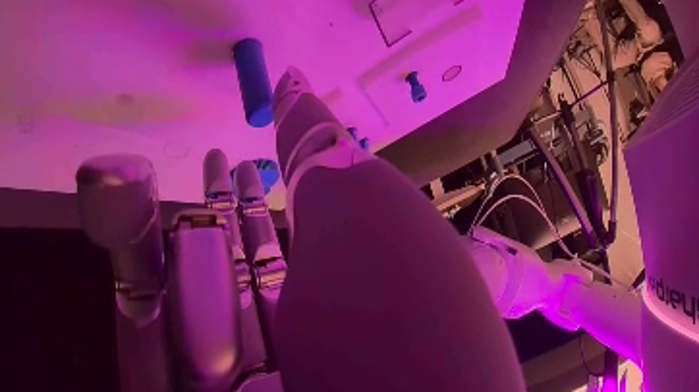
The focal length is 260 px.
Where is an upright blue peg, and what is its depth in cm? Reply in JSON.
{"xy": [253, 84], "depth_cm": 11.8}
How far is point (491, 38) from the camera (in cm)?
18.8
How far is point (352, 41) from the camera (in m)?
0.161
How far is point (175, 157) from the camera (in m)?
0.199
